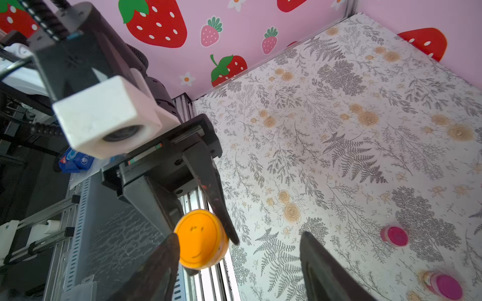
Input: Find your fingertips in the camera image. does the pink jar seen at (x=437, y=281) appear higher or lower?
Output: lower
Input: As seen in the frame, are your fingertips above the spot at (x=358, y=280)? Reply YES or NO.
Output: YES
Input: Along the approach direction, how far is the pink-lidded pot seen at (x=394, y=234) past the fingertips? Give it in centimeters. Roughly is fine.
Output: 16
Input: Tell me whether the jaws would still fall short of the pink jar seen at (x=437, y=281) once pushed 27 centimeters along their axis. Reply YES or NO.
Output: NO
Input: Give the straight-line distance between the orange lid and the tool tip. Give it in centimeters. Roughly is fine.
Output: 3
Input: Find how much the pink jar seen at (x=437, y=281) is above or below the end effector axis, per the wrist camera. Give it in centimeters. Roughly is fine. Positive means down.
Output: 25
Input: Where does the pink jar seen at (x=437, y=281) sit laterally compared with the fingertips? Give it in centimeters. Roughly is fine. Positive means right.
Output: 35
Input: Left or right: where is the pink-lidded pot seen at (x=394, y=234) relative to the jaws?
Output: right
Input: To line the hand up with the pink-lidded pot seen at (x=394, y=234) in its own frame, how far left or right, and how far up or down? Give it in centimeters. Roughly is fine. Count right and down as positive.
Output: 29, 19
